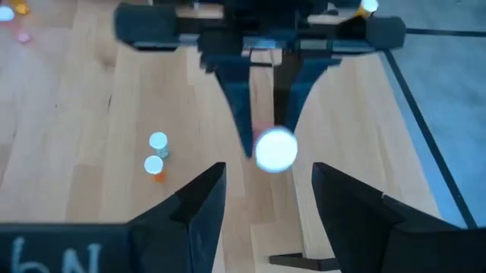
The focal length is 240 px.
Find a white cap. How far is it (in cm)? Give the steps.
Location: (276, 146)
Edge pixels: (276, 127), (276, 172)
Apparent size = 172 - 127 = 45 px
Actual size ~ 2.9 cm
Distance = focal length * actual size / apparent size = 240 * 2.9 / 45 = 15.5 cm
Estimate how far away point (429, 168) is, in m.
1.571
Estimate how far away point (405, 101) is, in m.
1.797
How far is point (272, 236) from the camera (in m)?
0.411
